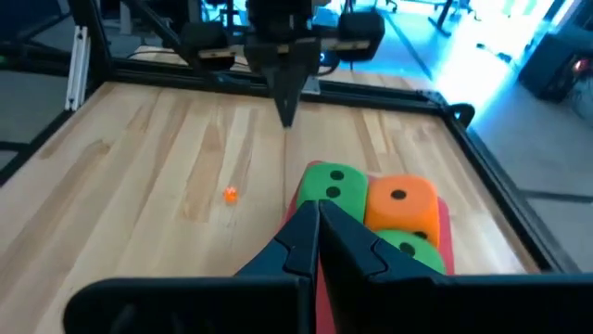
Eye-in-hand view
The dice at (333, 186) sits 1.2 ft from the camera.
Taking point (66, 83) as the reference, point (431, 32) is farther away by 11.3 ft.
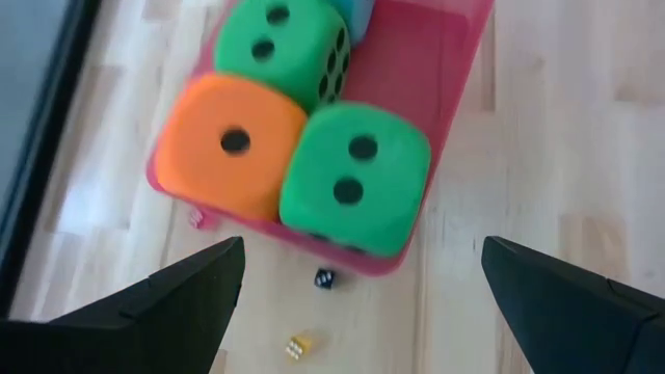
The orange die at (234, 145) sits 0.7 ft from the camera.
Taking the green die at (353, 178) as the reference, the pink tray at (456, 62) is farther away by 0.3 ft.
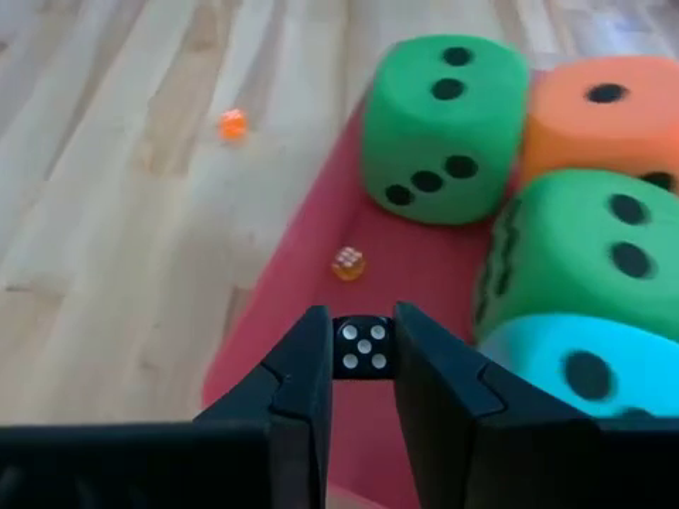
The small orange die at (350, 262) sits 0.8 ft from the camera.
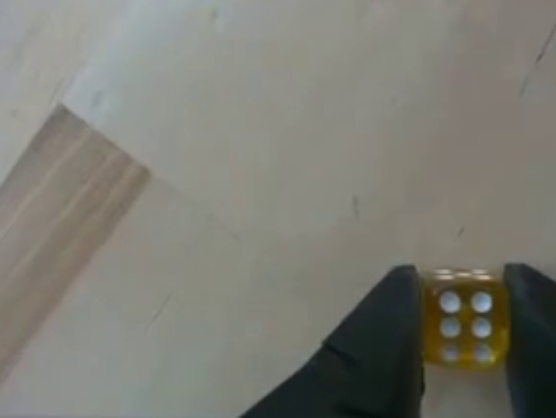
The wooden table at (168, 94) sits 0.4 ft from the camera.
